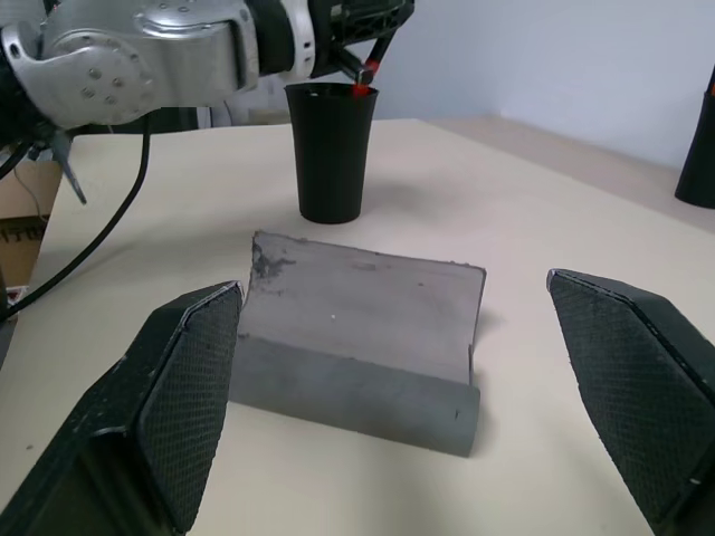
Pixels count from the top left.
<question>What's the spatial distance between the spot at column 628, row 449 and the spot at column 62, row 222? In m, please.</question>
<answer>0.436 metres</answer>
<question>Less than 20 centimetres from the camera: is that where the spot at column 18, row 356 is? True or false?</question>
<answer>false</answer>
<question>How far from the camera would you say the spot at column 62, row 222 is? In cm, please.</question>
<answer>Roughly 38.1 centimetres from the viewpoint.</answer>
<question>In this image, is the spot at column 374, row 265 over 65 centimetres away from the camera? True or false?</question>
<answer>false</answer>
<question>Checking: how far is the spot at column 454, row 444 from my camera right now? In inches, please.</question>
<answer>Approximately 7.7 inches.</answer>
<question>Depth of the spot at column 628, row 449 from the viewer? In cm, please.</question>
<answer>7.3 centimetres, roughly.</answer>
